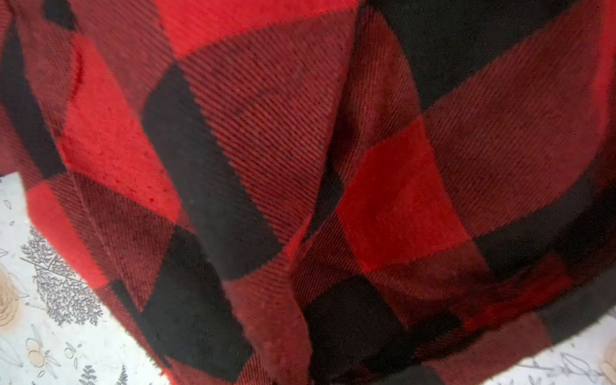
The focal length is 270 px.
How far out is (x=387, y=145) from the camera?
0.337 ft

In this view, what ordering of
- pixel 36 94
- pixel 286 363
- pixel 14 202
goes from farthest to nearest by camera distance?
pixel 14 202, pixel 36 94, pixel 286 363

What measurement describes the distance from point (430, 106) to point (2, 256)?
22.6cm

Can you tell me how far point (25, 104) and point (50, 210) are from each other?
4.1 centimetres

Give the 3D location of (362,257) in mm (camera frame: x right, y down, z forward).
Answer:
(23, 25, 114)

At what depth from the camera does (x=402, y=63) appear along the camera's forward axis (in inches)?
3.64

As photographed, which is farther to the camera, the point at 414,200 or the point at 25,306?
the point at 25,306

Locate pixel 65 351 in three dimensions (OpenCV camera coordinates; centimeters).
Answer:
(-13.8, 8.5, 15.0)

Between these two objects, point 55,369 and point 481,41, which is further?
point 55,369

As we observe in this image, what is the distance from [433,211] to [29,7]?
166 mm

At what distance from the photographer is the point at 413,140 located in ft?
0.331

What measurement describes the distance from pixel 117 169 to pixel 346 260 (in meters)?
0.093

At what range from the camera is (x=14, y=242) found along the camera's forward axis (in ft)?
0.474

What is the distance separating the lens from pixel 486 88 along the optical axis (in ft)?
0.296

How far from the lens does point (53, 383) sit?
155 millimetres

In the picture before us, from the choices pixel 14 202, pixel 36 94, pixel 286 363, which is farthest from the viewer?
pixel 14 202

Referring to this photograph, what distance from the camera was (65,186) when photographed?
0.357 feet

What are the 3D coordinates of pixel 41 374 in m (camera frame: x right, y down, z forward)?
(-0.158, 0.101, 0.155)

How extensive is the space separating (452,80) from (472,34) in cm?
1.3

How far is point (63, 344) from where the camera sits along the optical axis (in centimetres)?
14.9

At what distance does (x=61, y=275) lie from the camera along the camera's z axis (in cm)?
14.3

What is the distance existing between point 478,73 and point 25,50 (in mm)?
164
